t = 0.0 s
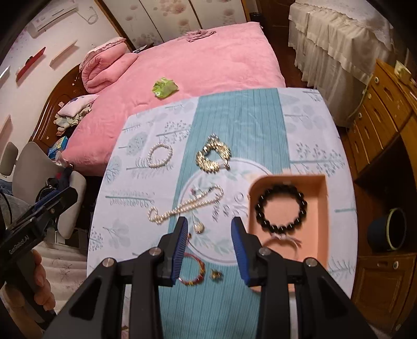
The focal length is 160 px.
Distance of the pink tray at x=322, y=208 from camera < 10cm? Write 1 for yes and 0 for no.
0
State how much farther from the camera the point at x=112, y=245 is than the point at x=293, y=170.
5.4cm
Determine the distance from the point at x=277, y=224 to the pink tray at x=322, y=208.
8.2cm
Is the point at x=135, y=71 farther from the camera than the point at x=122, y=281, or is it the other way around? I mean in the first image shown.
The point at x=135, y=71
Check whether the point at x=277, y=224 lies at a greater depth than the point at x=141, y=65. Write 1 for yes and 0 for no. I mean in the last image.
0
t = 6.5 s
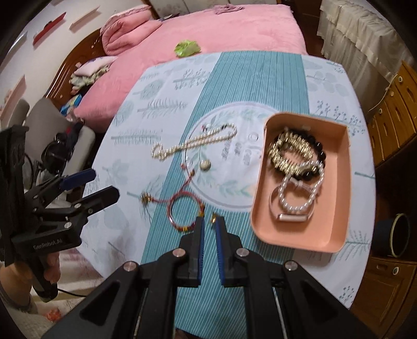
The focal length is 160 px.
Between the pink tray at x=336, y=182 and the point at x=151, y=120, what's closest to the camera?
The pink tray at x=336, y=182
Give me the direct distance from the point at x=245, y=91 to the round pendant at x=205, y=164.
18.2cm
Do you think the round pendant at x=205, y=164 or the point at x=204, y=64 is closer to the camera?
The round pendant at x=205, y=164
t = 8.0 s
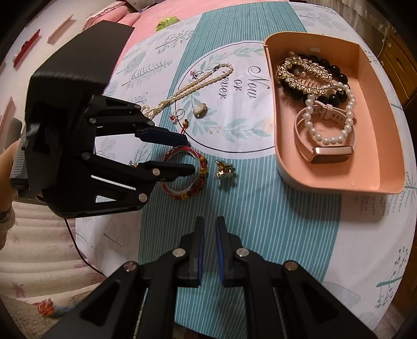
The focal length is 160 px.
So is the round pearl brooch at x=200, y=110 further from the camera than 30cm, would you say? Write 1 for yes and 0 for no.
0
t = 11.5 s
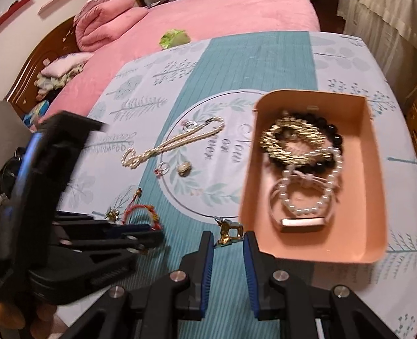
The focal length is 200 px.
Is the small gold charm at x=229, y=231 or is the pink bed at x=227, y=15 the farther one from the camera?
The pink bed
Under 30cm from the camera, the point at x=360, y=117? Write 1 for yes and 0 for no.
1
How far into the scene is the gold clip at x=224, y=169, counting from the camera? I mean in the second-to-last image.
15.2cm
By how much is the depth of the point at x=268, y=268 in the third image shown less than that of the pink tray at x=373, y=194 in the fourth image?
7.7cm
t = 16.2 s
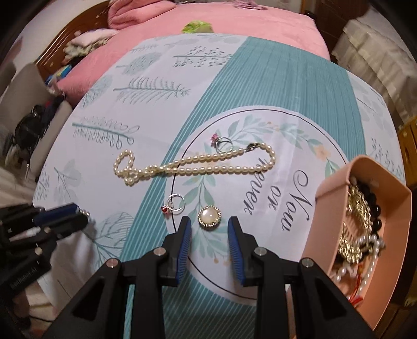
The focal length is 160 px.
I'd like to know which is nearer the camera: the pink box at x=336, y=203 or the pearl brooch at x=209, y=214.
The pink box
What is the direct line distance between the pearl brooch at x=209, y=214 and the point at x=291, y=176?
8.4cm
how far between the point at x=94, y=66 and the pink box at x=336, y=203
79.1cm
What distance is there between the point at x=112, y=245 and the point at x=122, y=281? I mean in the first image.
34.9cm
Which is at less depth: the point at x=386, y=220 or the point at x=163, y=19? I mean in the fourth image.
The point at x=386, y=220
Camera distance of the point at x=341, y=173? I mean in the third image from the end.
11.4cm
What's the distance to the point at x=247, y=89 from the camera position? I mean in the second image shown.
28.8cm
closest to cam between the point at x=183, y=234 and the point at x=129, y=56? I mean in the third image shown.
The point at x=183, y=234
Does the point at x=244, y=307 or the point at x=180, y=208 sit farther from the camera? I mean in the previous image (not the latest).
The point at x=180, y=208
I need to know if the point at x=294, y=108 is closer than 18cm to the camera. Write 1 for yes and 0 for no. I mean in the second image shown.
0
